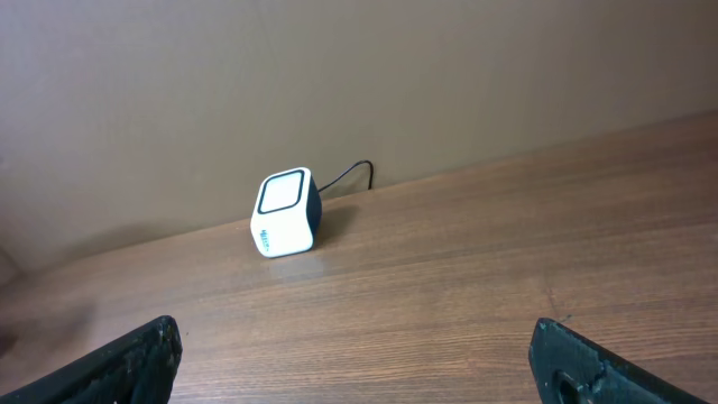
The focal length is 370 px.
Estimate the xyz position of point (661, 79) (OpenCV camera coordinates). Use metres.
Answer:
(0.431, -0.172, 0.508)

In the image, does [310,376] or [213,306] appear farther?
[213,306]

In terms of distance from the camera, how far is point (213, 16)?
1.827ft

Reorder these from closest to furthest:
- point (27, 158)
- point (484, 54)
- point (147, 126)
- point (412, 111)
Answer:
point (484, 54), point (412, 111), point (147, 126), point (27, 158)

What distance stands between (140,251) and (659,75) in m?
0.943

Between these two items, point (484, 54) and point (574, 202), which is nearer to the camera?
point (574, 202)

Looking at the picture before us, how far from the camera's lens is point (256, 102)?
61.2 centimetres

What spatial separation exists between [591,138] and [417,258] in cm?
35.6

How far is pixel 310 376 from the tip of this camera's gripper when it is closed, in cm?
26.3

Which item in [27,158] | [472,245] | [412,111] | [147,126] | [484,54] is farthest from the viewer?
[27,158]

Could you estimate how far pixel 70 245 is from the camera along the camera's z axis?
83.5 cm

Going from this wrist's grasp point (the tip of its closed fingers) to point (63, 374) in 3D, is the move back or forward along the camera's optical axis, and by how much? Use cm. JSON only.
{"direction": "back", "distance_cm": 3.2}

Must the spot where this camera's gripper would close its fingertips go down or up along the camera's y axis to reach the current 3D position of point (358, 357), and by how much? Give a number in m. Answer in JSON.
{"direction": "down", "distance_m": 0.106}

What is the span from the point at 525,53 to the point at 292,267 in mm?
449

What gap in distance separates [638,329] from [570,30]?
41.1cm

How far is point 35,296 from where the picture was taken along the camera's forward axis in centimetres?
71.9

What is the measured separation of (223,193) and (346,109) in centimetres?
29.9

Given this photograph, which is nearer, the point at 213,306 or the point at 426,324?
the point at 426,324

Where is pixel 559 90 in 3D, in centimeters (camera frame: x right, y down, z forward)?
(30.1, -16.3, 53.5)

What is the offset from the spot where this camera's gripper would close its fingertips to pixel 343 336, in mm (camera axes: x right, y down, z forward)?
(-11, 97, 260)

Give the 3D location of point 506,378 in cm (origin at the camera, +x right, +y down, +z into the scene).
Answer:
(11.1, 13.1, 26.7)

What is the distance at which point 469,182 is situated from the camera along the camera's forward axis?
556mm

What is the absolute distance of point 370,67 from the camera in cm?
55.9

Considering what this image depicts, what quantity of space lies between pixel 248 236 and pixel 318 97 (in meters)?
0.267

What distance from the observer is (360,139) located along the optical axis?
617 mm

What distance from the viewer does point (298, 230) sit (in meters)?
0.511

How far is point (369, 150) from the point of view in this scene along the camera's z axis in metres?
0.624
